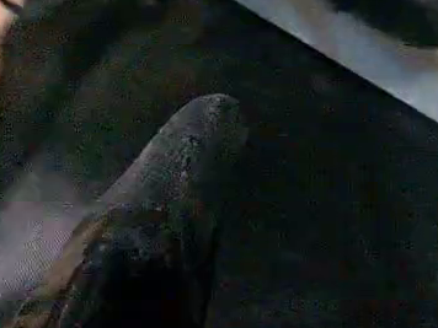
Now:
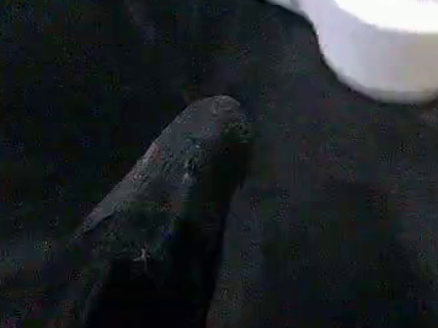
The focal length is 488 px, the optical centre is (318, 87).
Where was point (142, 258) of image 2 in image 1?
on the gripper
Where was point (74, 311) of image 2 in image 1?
on the gripper
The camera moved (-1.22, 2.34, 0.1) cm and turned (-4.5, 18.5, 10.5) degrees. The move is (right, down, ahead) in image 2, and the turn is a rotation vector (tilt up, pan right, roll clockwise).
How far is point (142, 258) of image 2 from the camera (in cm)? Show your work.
Same point in image 1: it moves with the camera, so can't triangulate
Depth ≈ 6.7 cm
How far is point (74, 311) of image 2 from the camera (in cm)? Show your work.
Same point in image 1: it moves with the camera, so can't triangulate
Depth ≈ 5.9 cm
